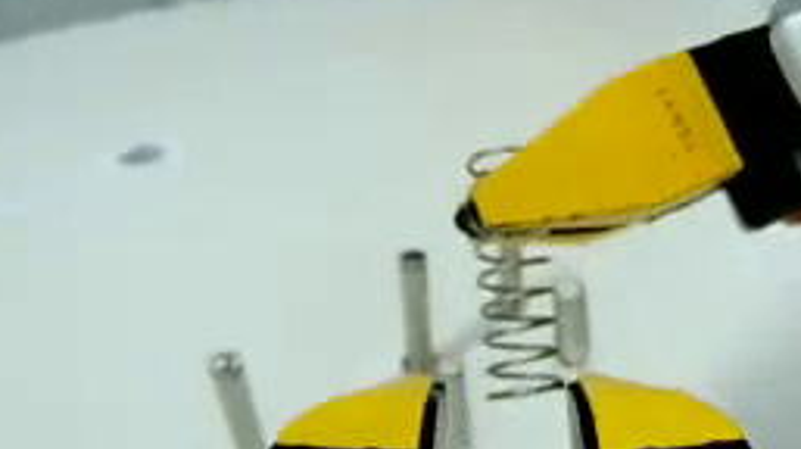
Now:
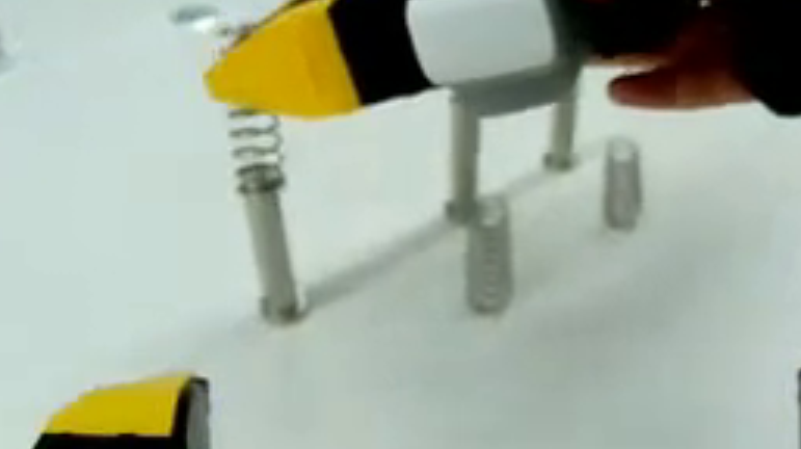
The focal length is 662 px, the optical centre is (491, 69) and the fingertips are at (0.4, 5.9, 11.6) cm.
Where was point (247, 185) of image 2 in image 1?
[216, 368]
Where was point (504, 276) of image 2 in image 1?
[465, 426]
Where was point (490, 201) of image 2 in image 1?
[446, 351]
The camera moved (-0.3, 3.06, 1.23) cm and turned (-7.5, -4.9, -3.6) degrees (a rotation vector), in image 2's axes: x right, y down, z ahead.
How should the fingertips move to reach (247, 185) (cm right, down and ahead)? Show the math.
Same point in image 1: (216, 368)
Lens distortion: too large to triangulate
Estimated depth ≈ 18.5 cm
Right of the camera ≈ -7.2 cm
Down from the camera ≈ 3.5 cm
Offset = (right, down, depth) - fingertips = (-7.2, 3.5, 18.5) - (0.4, 5.9, 11.6) = (-7.6, -2.4, 6.9) cm
Between the fingers? no
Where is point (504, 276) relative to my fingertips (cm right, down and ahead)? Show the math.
Same point in image 1: (465, 426)
Lens distortion: too large to triangulate
Estimated depth ≈ 22.7 cm
Right of the camera ≈ 0.5 cm
Down from the camera ≈ 7.4 cm
Offset = (right, down, depth) - fingertips = (0.5, 7.4, 22.7) - (0.4, 5.9, 11.6) = (0.1, 1.5, 11.1) cm
Between the fingers? no
